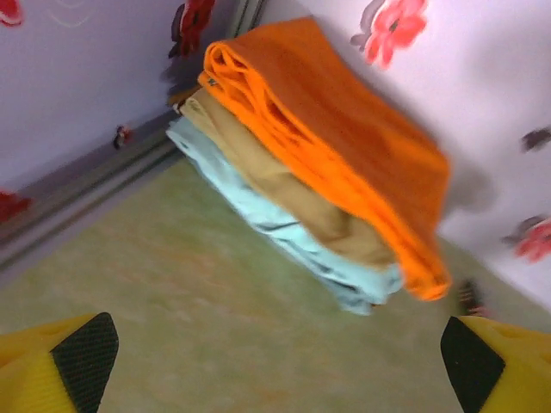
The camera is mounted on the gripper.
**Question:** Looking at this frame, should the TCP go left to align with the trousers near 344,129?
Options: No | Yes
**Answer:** No

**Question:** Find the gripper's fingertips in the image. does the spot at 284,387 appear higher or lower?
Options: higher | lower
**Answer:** lower

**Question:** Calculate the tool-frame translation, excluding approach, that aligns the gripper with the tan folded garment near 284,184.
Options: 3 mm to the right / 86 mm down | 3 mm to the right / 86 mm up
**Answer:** 3 mm to the right / 86 mm down

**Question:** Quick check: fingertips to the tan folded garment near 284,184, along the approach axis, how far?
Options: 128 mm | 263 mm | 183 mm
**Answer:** 263 mm

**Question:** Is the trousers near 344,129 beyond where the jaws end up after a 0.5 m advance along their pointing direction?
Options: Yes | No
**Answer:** No

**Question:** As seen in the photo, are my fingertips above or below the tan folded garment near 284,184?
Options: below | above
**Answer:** below

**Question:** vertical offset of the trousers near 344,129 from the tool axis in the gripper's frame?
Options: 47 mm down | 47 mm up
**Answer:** 47 mm down

